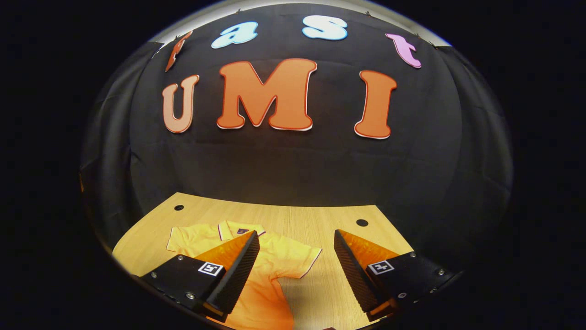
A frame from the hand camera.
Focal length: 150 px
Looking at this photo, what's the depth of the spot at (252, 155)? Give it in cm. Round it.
54 cm

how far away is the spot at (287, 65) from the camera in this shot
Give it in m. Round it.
0.38 m

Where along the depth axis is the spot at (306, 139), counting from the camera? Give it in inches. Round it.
20 in

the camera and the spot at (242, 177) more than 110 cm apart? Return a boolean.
false

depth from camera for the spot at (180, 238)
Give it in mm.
332 mm

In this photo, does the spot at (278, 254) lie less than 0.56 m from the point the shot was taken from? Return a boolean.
true

